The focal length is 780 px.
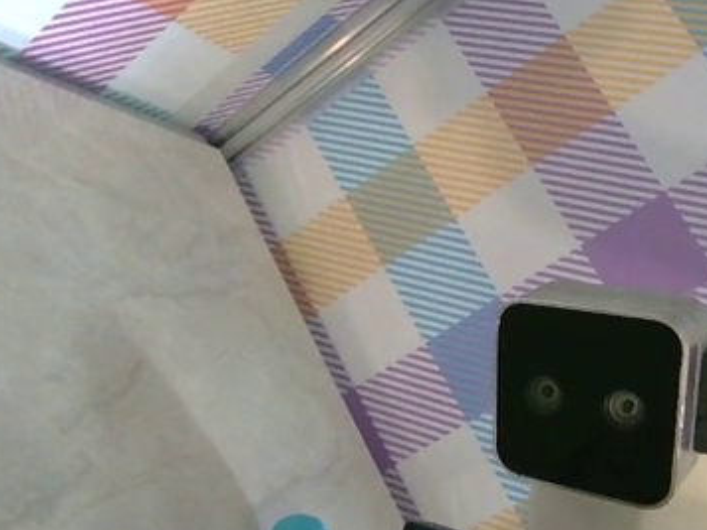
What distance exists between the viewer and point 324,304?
0.809 meters

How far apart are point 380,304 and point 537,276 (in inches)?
6.34

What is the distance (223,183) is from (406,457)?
12.55 inches

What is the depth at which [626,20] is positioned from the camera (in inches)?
27.42

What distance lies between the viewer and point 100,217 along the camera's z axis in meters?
0.581

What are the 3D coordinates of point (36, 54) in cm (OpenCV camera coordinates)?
(-24.3, -16.1, 64.6)

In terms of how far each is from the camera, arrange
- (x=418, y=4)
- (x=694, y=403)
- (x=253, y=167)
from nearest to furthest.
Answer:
(x=694, y=403) < (x=418, y=4) < (x=253, y=167)

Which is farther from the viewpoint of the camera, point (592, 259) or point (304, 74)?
point (304, 74)

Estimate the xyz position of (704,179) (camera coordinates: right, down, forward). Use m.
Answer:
(0.302, -0.074, 0.652)

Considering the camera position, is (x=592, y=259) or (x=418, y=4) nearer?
(x=592, y=259)

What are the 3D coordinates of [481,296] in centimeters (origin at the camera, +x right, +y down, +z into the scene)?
(12.2, 3.0, 73.4)

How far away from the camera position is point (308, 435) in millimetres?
632

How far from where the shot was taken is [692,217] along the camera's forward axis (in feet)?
2.142

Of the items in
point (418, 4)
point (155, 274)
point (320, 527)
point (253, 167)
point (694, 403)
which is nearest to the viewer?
point (694, 403)

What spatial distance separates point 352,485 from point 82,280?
0.271 m

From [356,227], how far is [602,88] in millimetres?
272

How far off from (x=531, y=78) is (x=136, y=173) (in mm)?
363

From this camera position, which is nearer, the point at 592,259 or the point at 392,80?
the point at 592,259

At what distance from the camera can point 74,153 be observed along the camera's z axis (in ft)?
1.977

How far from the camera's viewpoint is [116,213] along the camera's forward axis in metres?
0.599

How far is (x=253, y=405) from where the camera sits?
0.596 m

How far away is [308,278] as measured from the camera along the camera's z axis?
82.1 cm

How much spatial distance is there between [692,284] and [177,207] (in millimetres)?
443
